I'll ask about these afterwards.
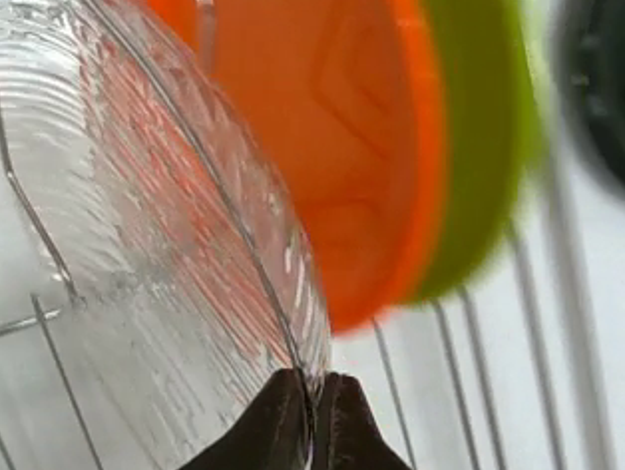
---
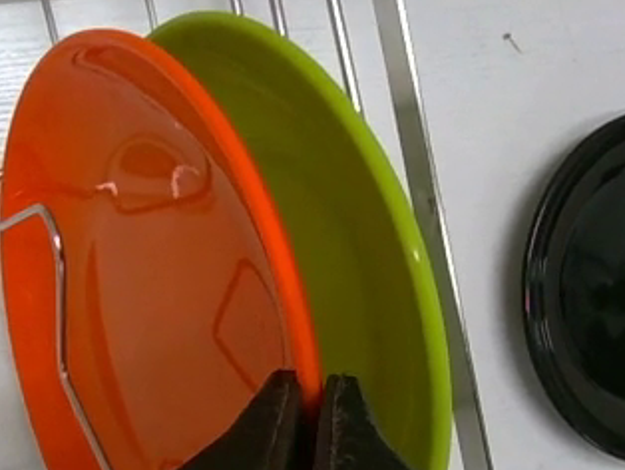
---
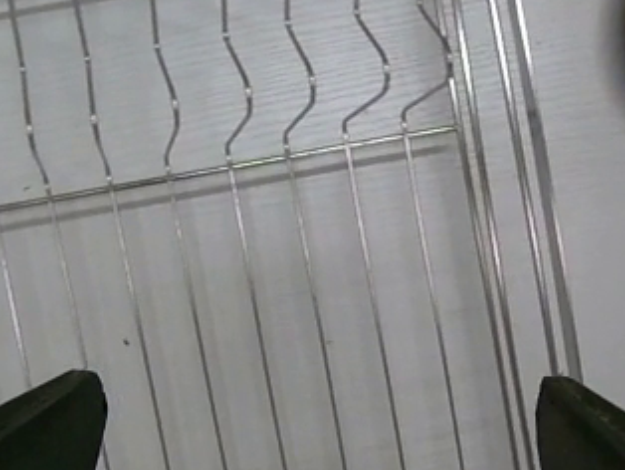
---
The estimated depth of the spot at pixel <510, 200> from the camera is 41.8 centimetres.
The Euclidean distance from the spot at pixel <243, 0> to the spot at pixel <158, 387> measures 20.8 centimetres.
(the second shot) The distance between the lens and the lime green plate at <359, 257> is 16.0 centimetres.
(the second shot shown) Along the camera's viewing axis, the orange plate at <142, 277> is 20.2 centimetres out.
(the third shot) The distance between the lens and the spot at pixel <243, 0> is 42.0 centimetres.
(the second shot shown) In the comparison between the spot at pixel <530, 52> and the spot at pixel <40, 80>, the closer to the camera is the spot at pixel <40, 80>.
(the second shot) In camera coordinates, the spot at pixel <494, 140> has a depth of 31.3 centimetres.
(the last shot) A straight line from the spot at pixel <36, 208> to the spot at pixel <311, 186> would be 14.5 centimetres long.
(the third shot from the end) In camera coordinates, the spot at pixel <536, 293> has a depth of 36.5 centimetres.
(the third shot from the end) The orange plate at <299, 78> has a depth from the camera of 21.8 centimetres.
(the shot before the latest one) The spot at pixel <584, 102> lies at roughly 32.7 centimetres from the camera.
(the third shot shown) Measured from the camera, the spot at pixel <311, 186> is 41.9 centimetres away.
